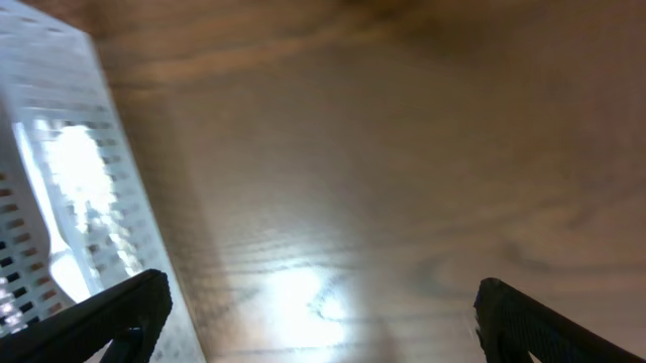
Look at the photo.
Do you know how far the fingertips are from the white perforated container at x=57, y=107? The fingertips are 21.5 cm from the white perforated container at x=57, y=107.
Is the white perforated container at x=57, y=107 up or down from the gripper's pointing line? For pointing at the white perforated container at x=57, y=107, the required vertical shift in the tool frame is up.
